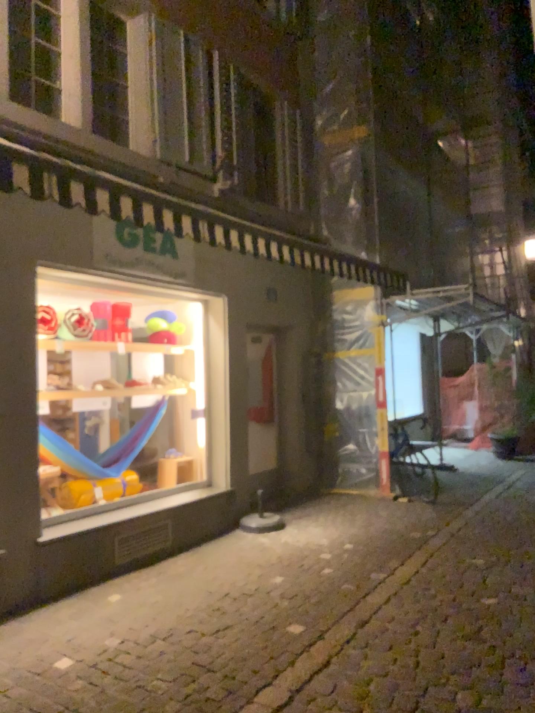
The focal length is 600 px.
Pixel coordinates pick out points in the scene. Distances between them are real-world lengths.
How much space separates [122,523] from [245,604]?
1303mm

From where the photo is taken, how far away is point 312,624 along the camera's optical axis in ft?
12.5

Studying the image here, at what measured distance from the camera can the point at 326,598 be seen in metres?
4.18

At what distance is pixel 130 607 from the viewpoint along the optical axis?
408cm

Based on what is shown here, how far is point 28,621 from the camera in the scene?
388cm

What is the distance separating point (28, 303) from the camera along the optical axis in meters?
4.30

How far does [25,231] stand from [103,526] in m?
2.32

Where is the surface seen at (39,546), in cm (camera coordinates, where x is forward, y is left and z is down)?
(424, 161, 139)

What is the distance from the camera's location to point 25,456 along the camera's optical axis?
4230mm

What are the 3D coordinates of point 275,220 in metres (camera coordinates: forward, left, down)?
(4.77, -0.08, -1.02)

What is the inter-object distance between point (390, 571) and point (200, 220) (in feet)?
9.91

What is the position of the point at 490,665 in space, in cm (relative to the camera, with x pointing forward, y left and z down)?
(322, -120, 170)

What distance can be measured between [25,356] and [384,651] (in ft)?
9.99

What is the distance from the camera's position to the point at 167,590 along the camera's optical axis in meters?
4.38

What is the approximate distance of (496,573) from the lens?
4.49m

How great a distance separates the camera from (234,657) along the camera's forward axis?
3379 mm
